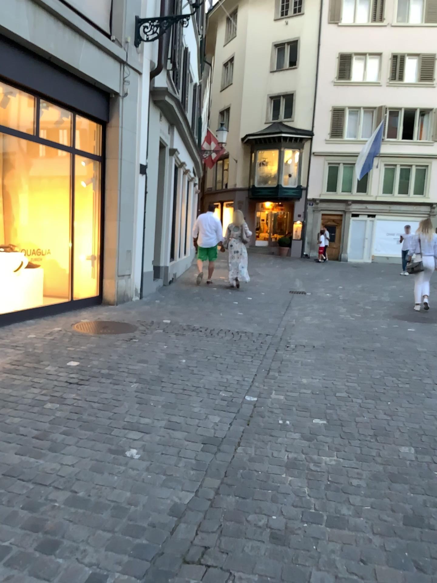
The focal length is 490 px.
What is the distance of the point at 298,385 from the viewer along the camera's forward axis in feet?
13.3

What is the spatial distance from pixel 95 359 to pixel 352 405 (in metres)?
2.26

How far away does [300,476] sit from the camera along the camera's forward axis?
8.36 ft

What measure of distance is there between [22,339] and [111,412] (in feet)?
6.81

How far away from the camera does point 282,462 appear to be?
2.69m

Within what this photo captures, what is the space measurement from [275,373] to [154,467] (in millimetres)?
1988

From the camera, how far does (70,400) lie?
3.40 m

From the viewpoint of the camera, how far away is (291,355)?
16.3 feet

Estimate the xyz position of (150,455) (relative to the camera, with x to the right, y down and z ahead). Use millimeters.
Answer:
(-375, 947, 2701)

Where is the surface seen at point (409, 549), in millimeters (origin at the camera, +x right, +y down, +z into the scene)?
(787, 1079, 1989)

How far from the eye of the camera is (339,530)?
2092 millimetres

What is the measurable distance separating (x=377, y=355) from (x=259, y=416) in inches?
83.9

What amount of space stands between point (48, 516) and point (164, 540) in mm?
519

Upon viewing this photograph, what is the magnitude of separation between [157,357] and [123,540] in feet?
8.75

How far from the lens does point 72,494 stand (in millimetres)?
2277

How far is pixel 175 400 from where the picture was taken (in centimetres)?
355

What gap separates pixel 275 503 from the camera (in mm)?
2287

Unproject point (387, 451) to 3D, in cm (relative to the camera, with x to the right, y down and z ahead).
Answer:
(100, 98, 286)
